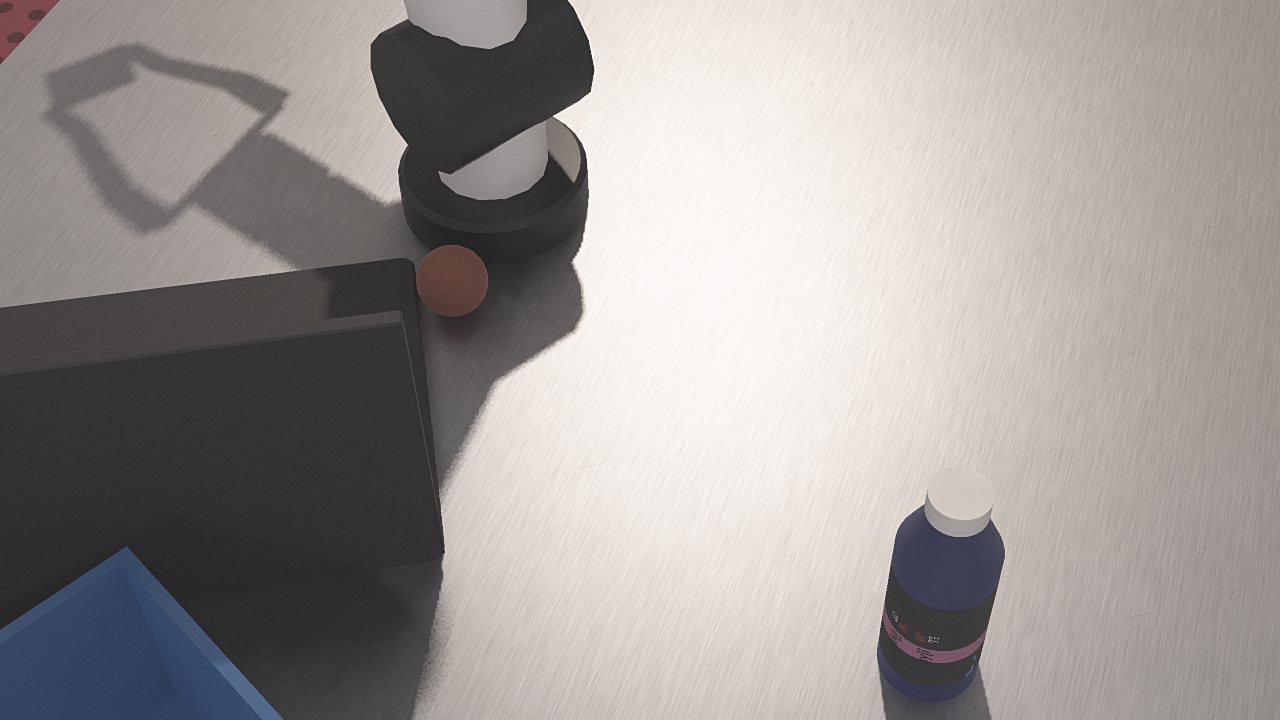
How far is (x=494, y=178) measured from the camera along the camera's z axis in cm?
104.9

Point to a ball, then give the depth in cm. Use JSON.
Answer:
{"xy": [452, 280], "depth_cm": 101.4}

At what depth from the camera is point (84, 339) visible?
3.353ft

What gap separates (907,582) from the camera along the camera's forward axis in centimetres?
80.6

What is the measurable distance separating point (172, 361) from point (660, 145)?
1.538ft

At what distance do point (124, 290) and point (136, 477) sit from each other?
27.5 cm

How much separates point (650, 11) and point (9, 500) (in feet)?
1.994

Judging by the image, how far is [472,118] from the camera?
98.2 centimetres

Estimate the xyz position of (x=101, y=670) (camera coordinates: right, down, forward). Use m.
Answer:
(-0.254, 0.147, 0.818)

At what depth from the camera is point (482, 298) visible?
3.390 ft

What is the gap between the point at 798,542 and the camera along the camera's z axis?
93.3 cm

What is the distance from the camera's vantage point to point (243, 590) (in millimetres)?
918

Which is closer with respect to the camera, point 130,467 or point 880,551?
point 130,467

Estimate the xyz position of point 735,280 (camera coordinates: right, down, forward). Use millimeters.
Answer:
(58, -49, 1062)

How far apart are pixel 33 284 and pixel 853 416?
1.668 ft

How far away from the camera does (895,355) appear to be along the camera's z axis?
102.0cm

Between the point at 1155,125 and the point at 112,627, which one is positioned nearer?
the point at 112,627

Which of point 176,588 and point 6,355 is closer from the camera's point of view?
point 176,588
